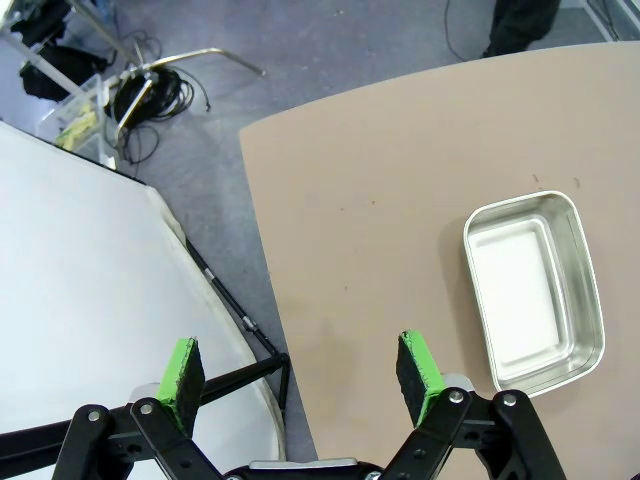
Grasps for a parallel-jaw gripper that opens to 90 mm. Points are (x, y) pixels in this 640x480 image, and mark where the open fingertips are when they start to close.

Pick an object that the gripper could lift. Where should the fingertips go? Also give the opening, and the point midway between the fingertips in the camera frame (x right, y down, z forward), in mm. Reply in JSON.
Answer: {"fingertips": [[492, 188], [514, 230]], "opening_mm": 49, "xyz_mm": [186, -36, 334]}

